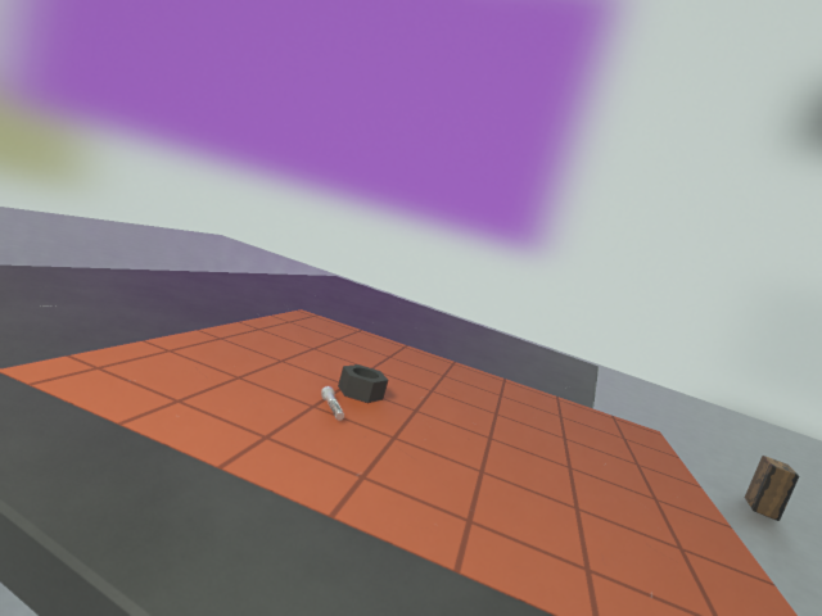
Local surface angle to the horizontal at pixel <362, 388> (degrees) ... 89
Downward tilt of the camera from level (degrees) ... 9
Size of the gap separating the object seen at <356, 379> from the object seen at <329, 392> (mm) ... 14
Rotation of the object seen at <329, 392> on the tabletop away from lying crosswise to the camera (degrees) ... 67
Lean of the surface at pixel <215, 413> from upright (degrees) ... 90
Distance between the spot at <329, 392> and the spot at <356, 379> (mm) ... 25
